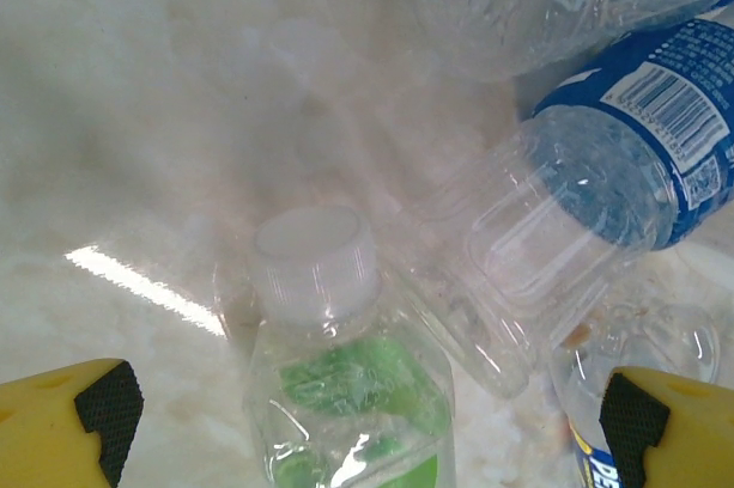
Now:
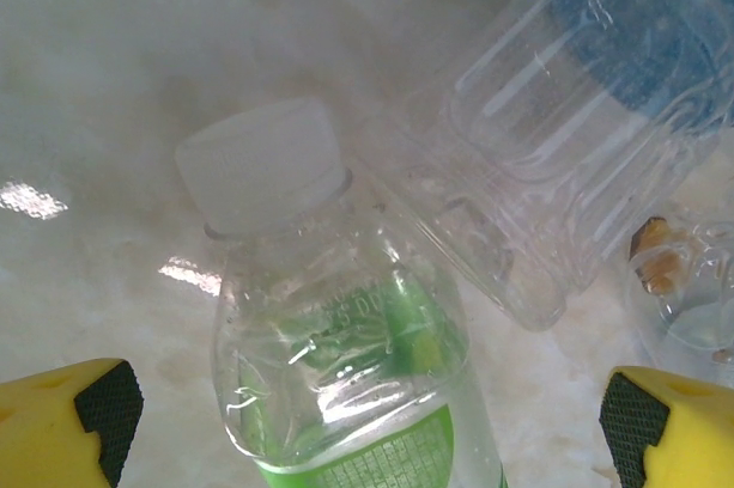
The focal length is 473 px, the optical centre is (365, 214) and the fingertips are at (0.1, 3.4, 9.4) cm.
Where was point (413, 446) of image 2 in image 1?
[408, 486]
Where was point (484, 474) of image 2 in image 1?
out of view
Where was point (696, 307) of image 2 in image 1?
[599, 370]
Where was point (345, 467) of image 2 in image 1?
out of view
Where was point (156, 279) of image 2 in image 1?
[180, 328]
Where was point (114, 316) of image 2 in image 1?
[137, 362]
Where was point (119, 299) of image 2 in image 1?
[144, 348]
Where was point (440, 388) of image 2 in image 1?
[434, 443]
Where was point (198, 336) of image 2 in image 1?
[206, 380]
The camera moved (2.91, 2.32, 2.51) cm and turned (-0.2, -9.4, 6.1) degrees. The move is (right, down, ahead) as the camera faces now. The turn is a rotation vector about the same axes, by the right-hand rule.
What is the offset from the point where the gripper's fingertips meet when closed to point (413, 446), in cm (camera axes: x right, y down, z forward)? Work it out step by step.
Match in image 1: (408, 486)
Lens distortion: small
Corrected for the turn = (408, 486) rotated by (0.2, 9.4, -6.1) degrees = (518, 483)
Parallax in x = 518 - 413 = 105 px
Pixels from centre = 518 - 365 = 153 px
Depth = (focal length * move right - pixels from centre * move ahead) / parallax = (473 * 2.91 - 153 * 2.51) / 105 = (1376.43 - 384.03) / 105 = 992.4 / 105 = 9.5 cm
Right of the camera = (x - centre x) * depth / focal length = (413 - 365) * 9.5 / 473 = 1.0 cm
Down from the camera = (y - centre y) * depth / focal length = (446 - 214) * 9.5 / 473 = 4.7 cm
Offset = (right, down, depth) - fingertips = (1.0, 4.7, 9.5) - (0.1, 3.4, 9.4) = (0.9, 1.3, 0.1) cm
Would closing now pinch that exact spot? maybe
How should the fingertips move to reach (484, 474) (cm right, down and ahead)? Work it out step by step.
Match in image 1: out of view, so can't triangulate
Estimated depth ≈ 11.7 cm
Right of the camera = (x - centre x) * depth / focal length = (484 - 365) * 11.7 / 473 = 2.9 cm
Down from the camera = (y - centre y) * depth / focal length = (474 - 214) * 11.7 / 473 = 6.4 cm
Offset = (right, down, depth) - fingertips = (2.9, 6.4, 11.7) - (0.1, 3.4, 9.4) = (2.8, 3.0, 2.3) cm
Would closing now pinch that exact spot? no
